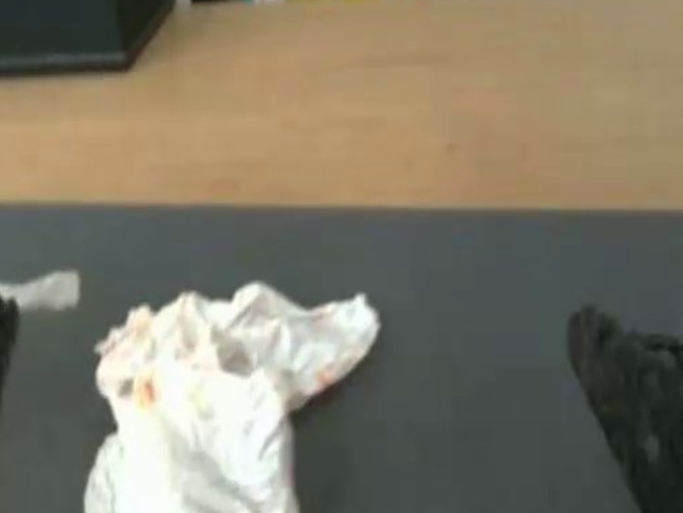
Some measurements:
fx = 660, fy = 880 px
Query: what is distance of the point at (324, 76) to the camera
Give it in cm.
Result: 37.2
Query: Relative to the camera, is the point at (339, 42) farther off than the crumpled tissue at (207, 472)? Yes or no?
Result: Yes.
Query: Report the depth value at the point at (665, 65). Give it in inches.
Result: 14.4
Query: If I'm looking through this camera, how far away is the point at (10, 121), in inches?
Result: 13.7
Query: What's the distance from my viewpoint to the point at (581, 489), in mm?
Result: 170
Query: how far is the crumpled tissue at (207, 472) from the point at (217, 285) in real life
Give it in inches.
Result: 3.5
